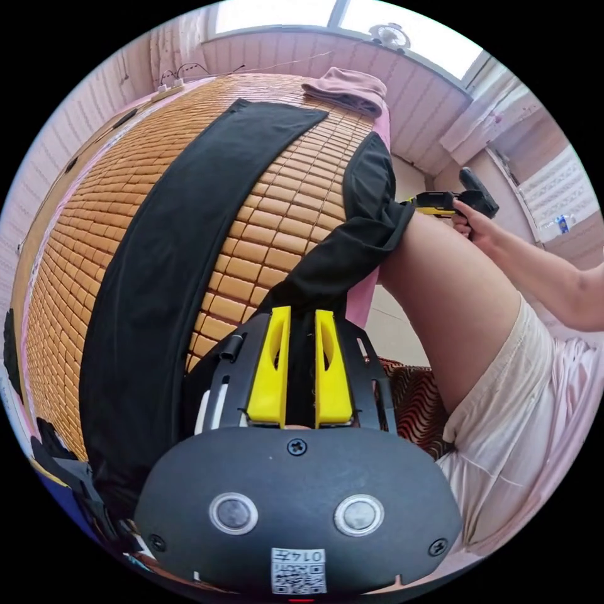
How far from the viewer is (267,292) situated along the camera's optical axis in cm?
18.2

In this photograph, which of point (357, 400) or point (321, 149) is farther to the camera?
point (321, 149)

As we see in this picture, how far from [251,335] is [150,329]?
146mm

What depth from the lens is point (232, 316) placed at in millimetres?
173

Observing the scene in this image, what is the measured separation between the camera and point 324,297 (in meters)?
0.178

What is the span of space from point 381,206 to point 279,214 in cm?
14.9

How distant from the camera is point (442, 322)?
0.562 feet

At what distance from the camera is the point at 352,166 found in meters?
0.236

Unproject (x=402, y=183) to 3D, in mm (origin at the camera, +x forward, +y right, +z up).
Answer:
(1119, 821, 1038)

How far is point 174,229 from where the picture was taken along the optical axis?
0.580 ft

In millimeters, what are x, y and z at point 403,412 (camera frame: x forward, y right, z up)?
(297, 208, -216)

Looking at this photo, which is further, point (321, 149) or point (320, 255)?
point (321, 149)

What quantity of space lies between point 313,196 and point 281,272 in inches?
4.87

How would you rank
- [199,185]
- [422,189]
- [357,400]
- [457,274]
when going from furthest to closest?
[422,189]
[199,185]
[457,274]
[357,400]

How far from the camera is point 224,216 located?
188mm

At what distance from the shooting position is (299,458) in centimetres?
4.2

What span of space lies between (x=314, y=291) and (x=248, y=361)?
11.0cm

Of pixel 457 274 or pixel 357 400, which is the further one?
pixel 457 274

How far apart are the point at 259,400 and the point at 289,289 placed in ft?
0.404

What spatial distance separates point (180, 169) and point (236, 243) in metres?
0.208

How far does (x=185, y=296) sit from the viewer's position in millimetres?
162

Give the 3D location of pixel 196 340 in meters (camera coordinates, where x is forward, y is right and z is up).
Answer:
(0.163, -0.111, -0.034)

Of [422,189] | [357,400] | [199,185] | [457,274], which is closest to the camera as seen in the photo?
[357,400]
